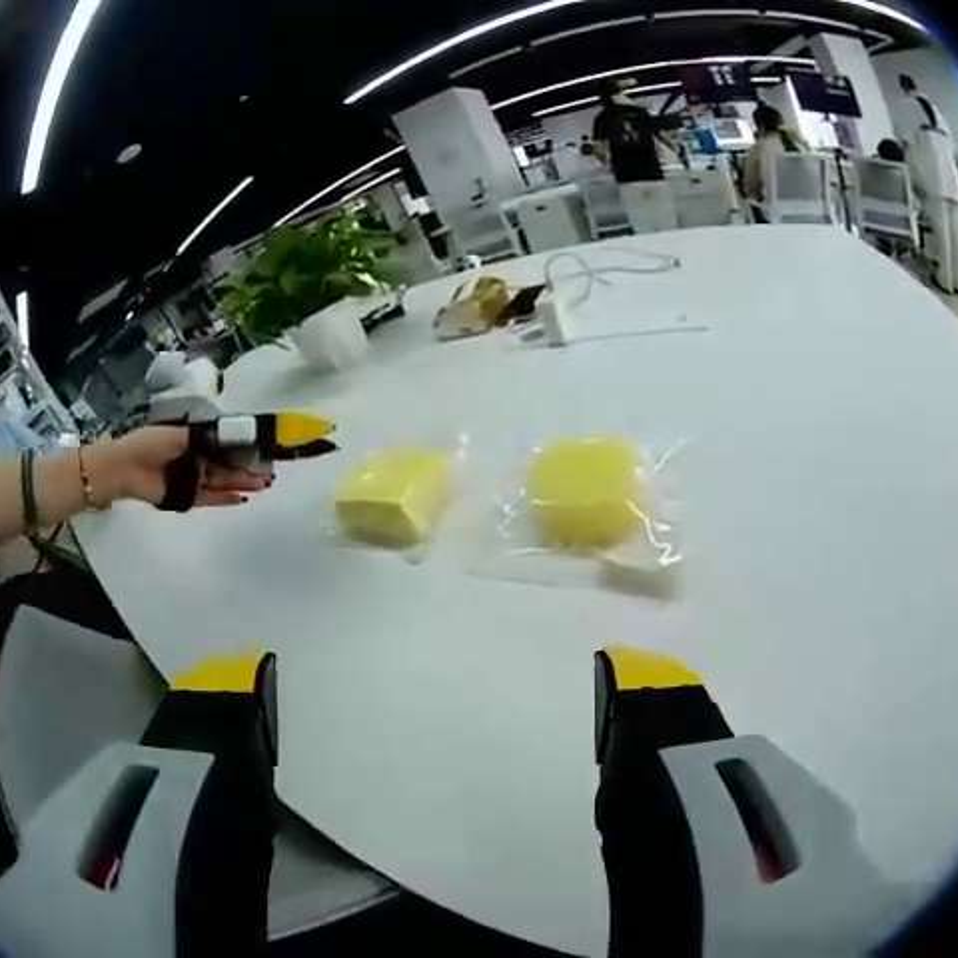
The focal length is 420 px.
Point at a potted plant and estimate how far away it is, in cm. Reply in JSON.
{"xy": [308, 268], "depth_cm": 71.7}
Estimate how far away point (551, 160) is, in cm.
434.7
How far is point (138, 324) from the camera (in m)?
4.42
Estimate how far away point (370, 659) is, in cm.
27.0
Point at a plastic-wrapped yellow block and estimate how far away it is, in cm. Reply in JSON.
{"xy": [388, 503], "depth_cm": 33.6}
